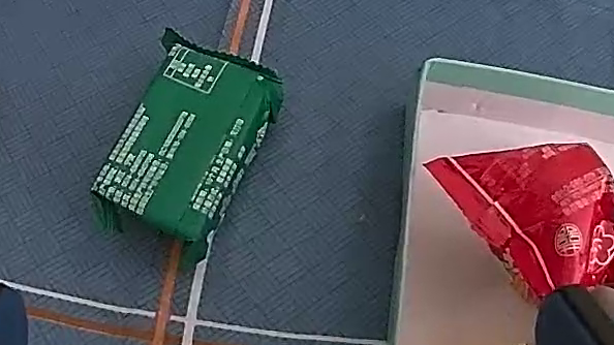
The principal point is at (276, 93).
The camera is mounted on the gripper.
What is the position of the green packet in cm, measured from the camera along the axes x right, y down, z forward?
(-2.9, 1.7, 21.0)
